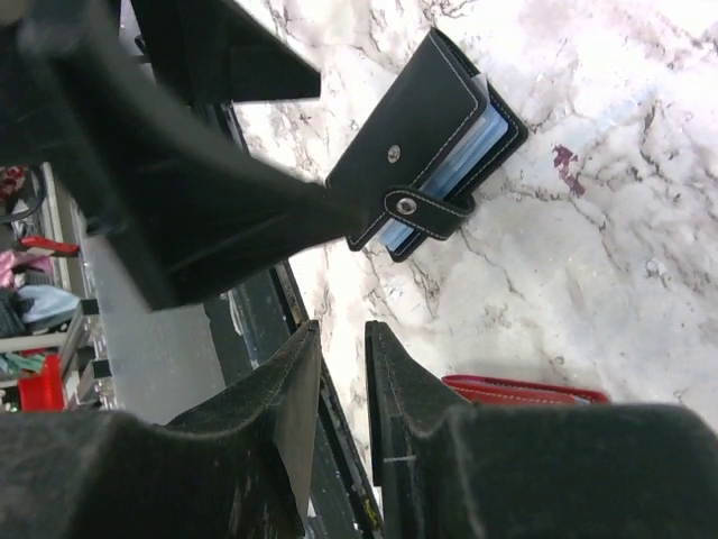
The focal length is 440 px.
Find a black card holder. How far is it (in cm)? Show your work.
Location: (432, 103)
Edges: (357, 249), (476, 86)
Size in the image = sqrt((476 - 357)**2 + (249 - 86)**2) = 202 px
True size ~ 10.5 cm
Depth = focal length * true size / size in the image = 440 * 10.5 / 202 = 22.9 cm
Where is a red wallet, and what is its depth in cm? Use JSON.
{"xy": [499, 392], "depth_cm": 20.6}
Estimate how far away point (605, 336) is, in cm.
18.6
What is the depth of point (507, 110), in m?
0.209
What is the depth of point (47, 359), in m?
0.922
